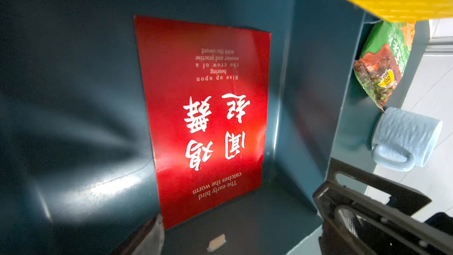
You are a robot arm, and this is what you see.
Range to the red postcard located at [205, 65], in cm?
It's roughly 12 cm from the lens.
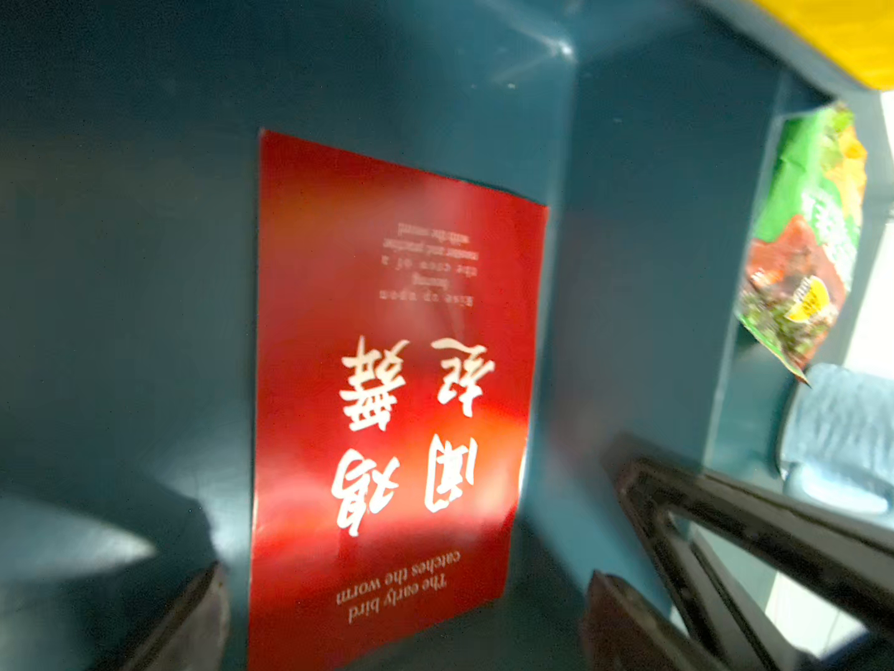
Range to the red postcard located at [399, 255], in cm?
It's roughly 11 cm from the lens.
